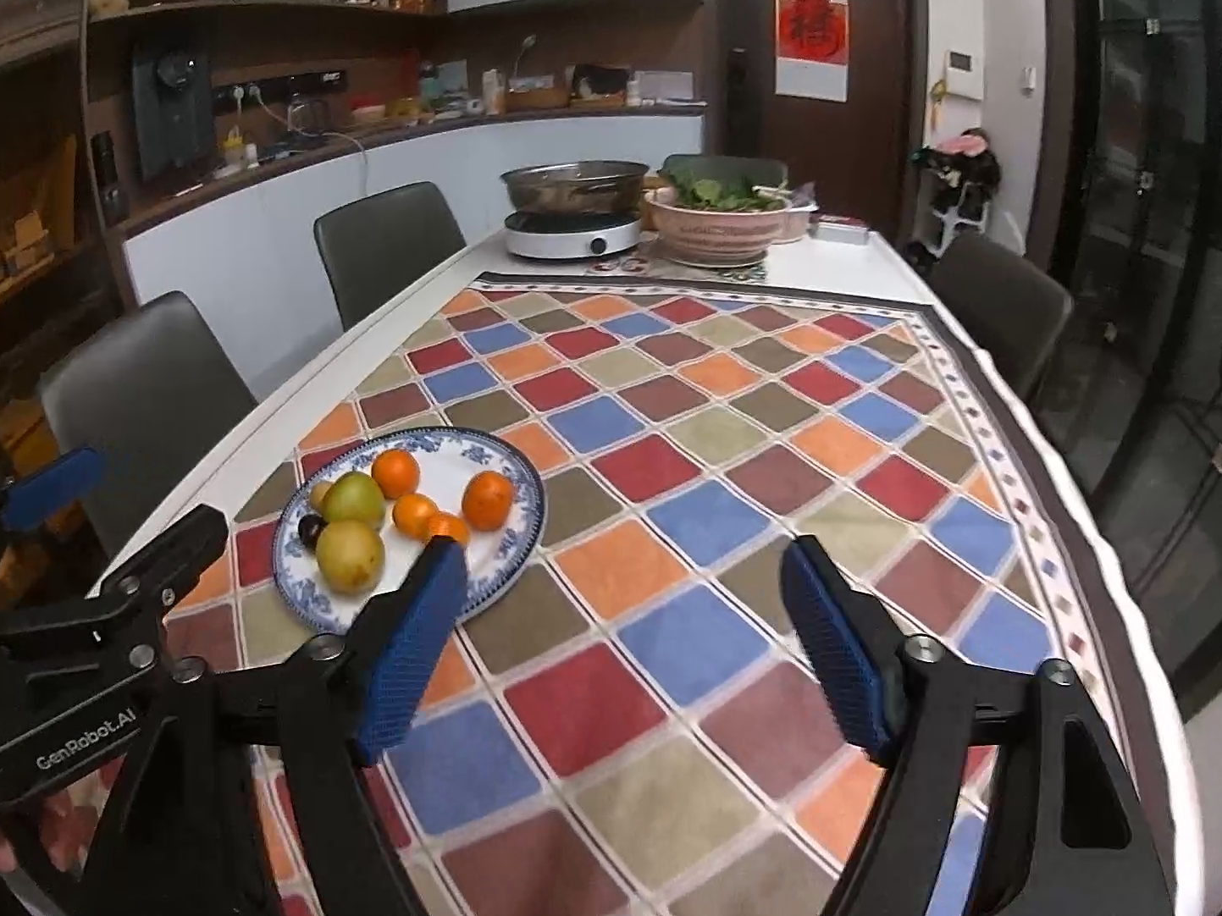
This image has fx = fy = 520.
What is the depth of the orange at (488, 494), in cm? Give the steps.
Physical span ≈ 4.3 cm
Opposite edges: (476, 529), (496, 472)
Span in the image = √((496 − 476)² + (529 − 472)²) = 60 px
Distance = focal length × physical span / span in the image = 520 × 4.3 / 60 = 37.3 cm
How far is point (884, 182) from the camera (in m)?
2.081
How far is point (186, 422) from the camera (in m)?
0.652
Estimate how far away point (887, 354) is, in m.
0.580
